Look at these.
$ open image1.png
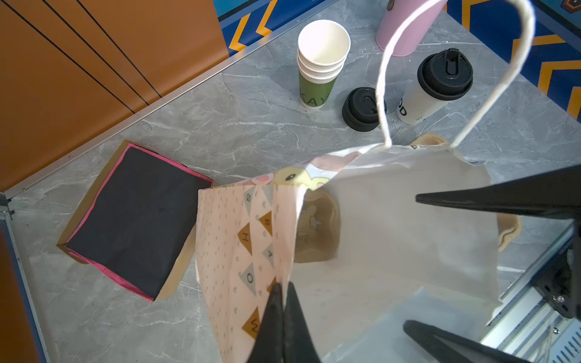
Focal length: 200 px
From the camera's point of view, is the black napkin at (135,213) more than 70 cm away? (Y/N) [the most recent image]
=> N
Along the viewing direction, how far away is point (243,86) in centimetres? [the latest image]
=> 49.3
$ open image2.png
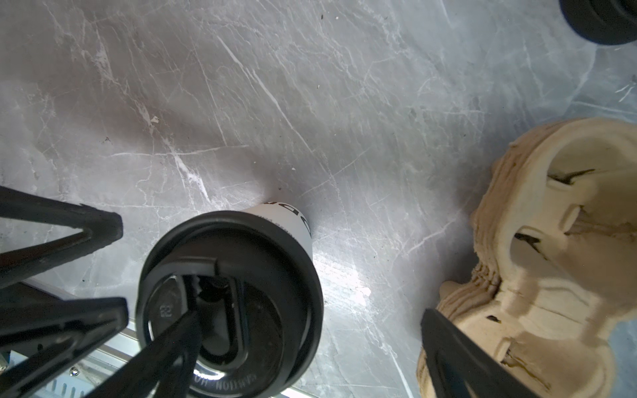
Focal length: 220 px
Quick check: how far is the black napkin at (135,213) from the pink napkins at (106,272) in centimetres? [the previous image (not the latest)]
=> 9.8
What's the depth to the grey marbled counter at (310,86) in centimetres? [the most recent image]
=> 19.4
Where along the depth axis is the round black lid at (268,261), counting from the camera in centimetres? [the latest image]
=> 9.3
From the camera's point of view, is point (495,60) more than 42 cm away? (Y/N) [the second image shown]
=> N
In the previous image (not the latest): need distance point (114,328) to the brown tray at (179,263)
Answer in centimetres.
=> 16.5
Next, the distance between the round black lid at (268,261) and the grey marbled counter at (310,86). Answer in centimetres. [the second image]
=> 15.2
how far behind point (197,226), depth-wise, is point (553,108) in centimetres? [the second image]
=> 8.0
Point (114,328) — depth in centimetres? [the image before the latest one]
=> 36.1
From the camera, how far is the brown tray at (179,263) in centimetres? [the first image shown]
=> 35.1
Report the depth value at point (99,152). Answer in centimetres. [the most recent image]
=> 21.6
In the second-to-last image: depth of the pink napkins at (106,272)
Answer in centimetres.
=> 34.4
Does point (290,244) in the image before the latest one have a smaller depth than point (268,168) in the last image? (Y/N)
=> Y
